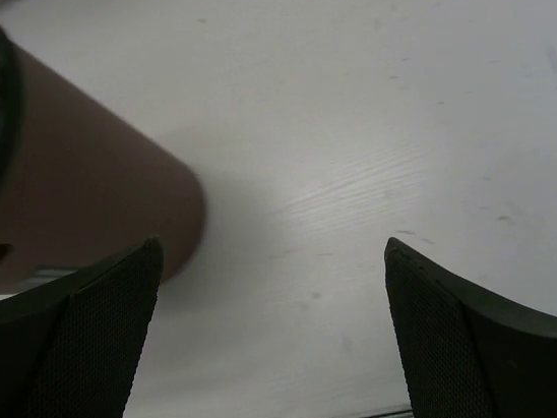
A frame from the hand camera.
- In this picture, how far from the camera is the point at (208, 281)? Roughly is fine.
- about 432 millimetres
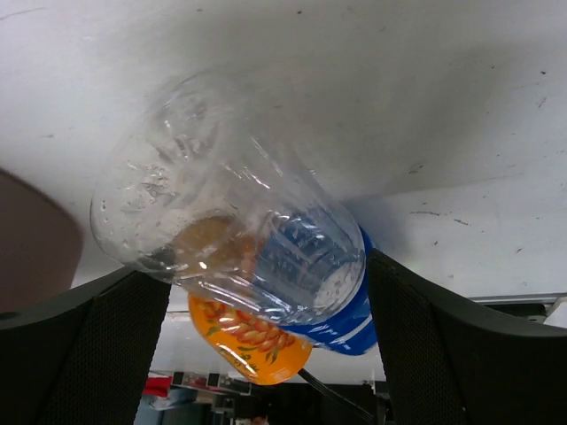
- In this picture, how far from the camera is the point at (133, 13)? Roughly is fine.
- about 101 millimetres
